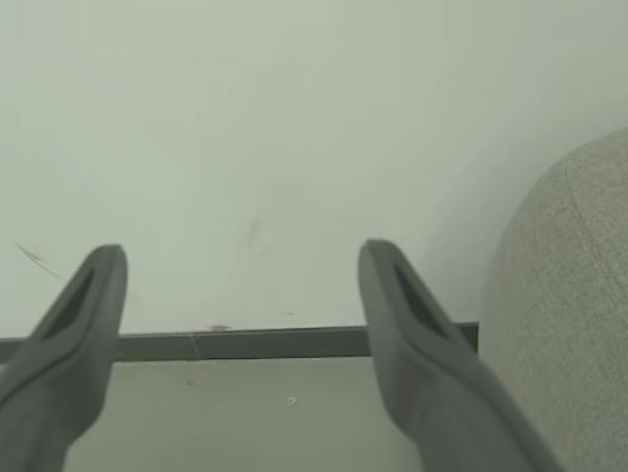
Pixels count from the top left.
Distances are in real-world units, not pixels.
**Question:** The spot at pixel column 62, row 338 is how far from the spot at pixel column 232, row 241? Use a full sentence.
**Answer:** The actual distance between the spot at pixel column 232, row 241 and the spot at pixel column 62, row 338 is close to 52.2 centimeters.

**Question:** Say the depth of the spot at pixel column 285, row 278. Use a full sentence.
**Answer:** As far as I can tell, the spot at pixel column 285, row 278 is 63.1 centimeters from the camera.

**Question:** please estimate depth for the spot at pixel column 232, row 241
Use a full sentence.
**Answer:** The distance from the camera to the spot at pixel column 232, row 241 is 60.2 centimeters.

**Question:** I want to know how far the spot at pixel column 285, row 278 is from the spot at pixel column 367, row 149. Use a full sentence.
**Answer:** The real-world distance between the spot at pixel column 285, row 278 and the spot at pixel column 367, row 149 is approximately 17.5 centimeters.

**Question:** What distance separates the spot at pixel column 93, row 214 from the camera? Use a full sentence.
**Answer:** As far as I can tell, the spot at pixel column 93, row 214 is 58.5 centimeters from the camera.

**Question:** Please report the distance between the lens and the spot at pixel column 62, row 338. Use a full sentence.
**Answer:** The distance between the camera and the spot at pixel column 62, row 338 comes out to 8.2 centimeters.

